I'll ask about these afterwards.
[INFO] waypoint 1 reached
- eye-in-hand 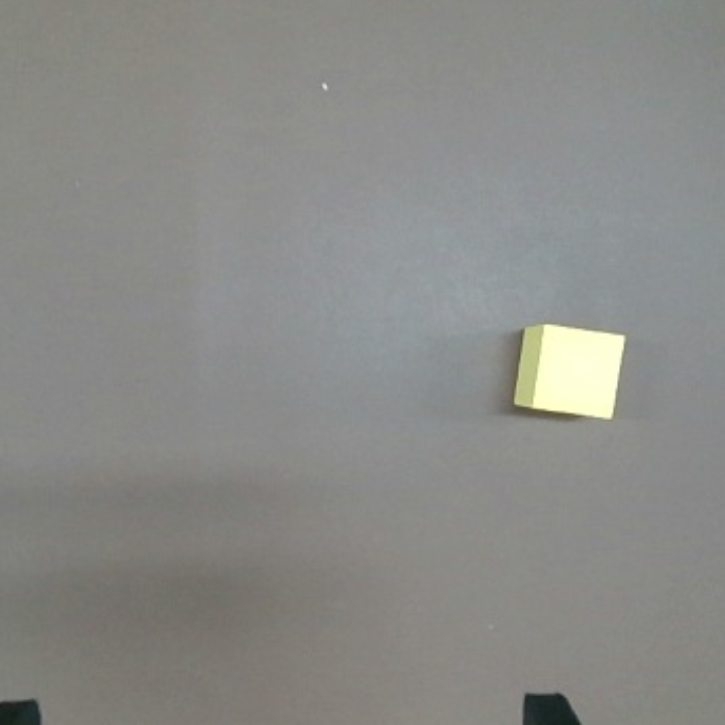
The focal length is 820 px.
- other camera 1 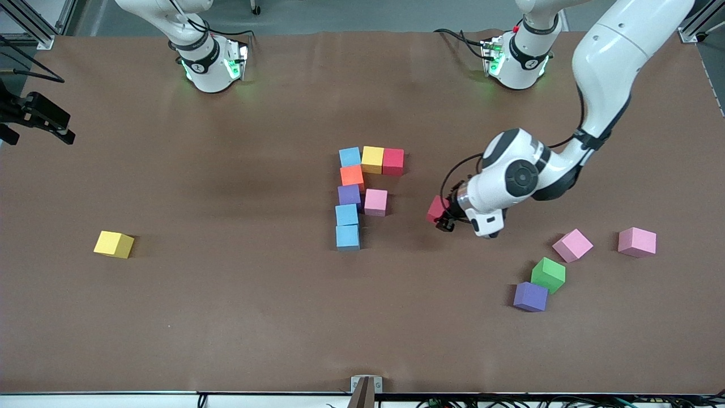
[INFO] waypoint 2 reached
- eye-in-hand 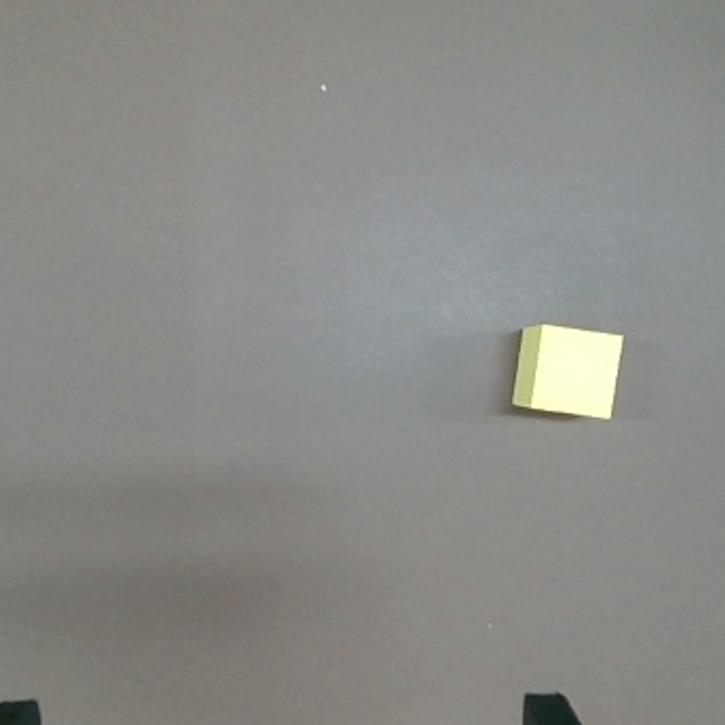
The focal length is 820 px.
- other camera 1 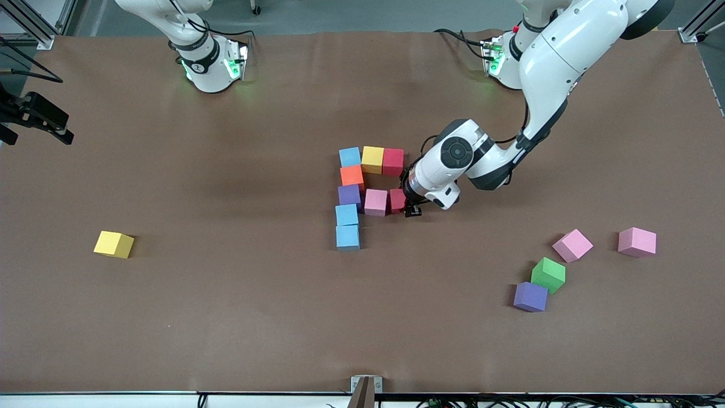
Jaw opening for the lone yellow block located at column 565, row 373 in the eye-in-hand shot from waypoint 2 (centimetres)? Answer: About 7.3 cm.
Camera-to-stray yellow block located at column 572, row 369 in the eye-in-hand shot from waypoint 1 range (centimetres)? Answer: About 59.0 cm.
